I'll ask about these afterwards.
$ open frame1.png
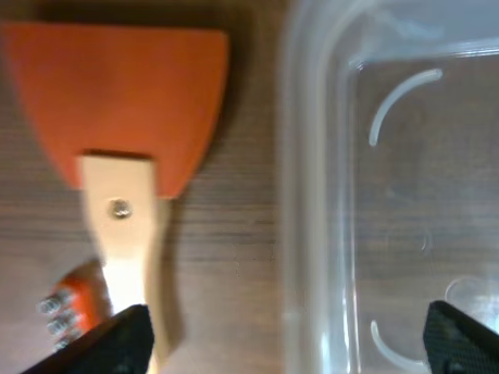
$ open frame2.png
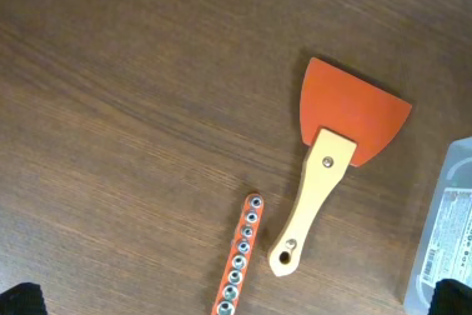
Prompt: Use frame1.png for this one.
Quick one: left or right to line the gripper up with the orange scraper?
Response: left

